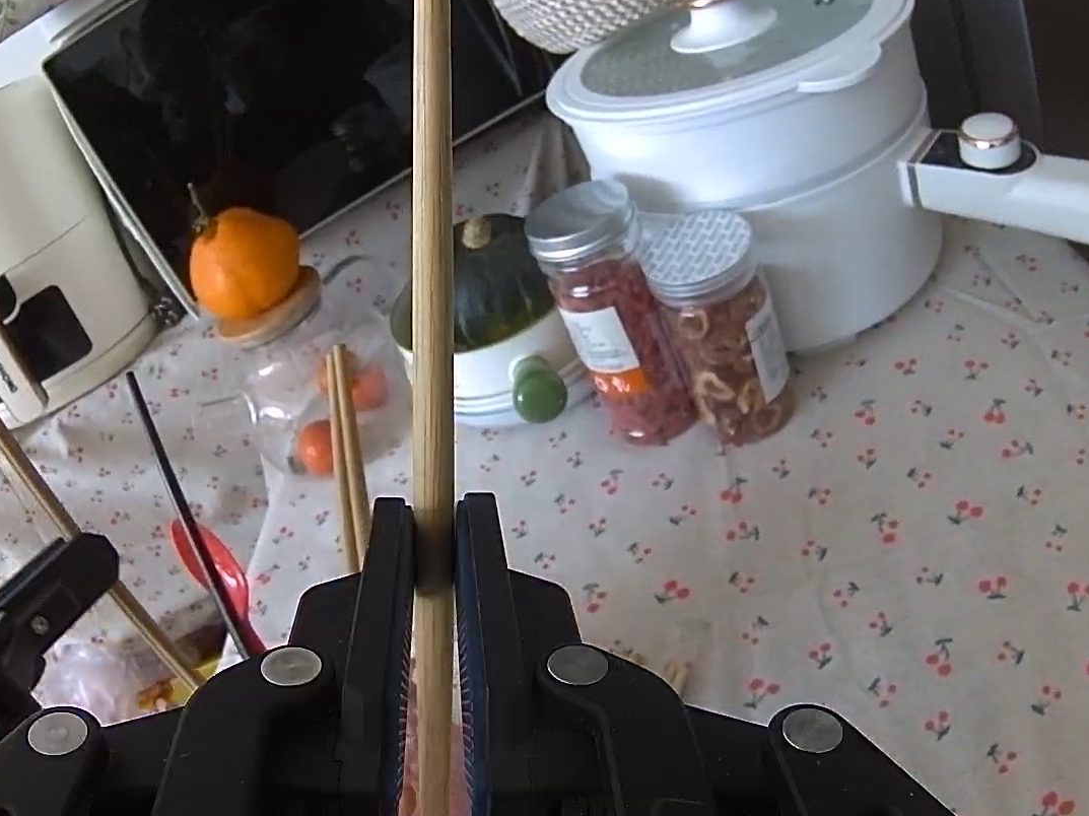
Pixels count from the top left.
Looking at the picture, what's the actual width of the squash at pixel 245,256?
(A) 5.1 centimeters
(B) 2.4 centimeters
(C) 3.5 centimeters
(D) 7.5 centimeters
D

